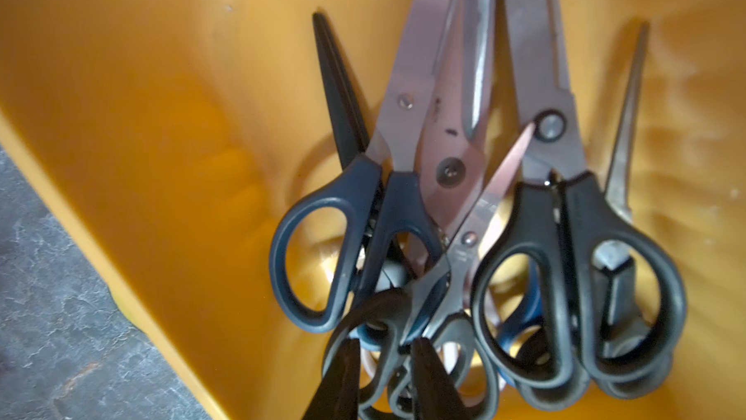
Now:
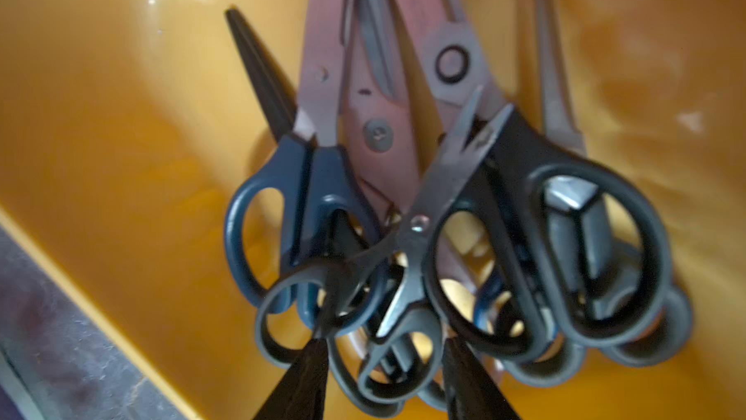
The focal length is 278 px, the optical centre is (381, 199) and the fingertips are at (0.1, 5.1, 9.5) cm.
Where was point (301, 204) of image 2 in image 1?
[368, 228]
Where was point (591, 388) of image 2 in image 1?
[582, 414]
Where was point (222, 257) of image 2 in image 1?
[264, 264]
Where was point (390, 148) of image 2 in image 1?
[459, 185]
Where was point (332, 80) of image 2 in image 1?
[417, 110]
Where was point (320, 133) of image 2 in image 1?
[394, 157]
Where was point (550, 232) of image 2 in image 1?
[594, 285]
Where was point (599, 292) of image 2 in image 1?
[610, 336]
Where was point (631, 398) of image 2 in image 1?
out of view
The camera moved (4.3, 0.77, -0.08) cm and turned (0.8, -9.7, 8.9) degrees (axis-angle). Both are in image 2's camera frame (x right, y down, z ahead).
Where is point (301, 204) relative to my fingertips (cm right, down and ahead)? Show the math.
Match in image 1: (368, 228)
Lens distortion: small
Corrected for the turn = (368, 228) rotated by (-0.8, 9.7, -8.9) degrees = (420, 230)
Disparity in x = 420 − 301 = 119 px
Pixels from centre = 420 − 381 = 39 px
Depth = (focal length × move right − pixels from centre × move ahead) / disparity = (278 × 4.3 − 39 × (-0.08)) / 119 = (1195.4 − (-3.12)) / 119 = 1198.52 / 119 = 10.1 cm
Right of the camera = (x − centre x) × depth / focal length = (301 − 381) × 10.1 / 278 = -2.9 cm
Down from the camera = (y − centre y) × depth / focal length = (204 − 199) × 10.1 / 278 = 0.2 cm
Offset = (right, down, depth) − fingertips = (-2.9, 0.2, 10.1) − (0.1, 5.1, 9.5) = (-3.0, -4.9, 0.6) cm
Between the fingers? no
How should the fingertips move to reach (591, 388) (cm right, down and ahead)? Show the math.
Match in image 1: (582, 414)
Lens distortion: small
Corrected for the turn = (582, 414) rotated by (-0.8, 9.7, -8.9) degrees = (707, 414)
Disparity in x = 707 − 591 = 116 px
Pixels from centre = 707 − 381 = 326 px
Depth = (focal length × move right − pixels from centre × move ahead) / disparity = (278 × 4.3 − 326 × (-0.08)) / 116 = (1195.4 − (-26.08)) / 116 = 1221.48 / 116 = 10.5 cm
Right of the camera ≈ 7.9 cm
Down from the camera ≈ 6.7 cm
Offset = (right, down, depth) − fingertips = (7.9, 6.7, 10.5) − (0.1, 5.1, 9.5) = (7.8, 1.6, 1.0) cm
Between the fingers? no
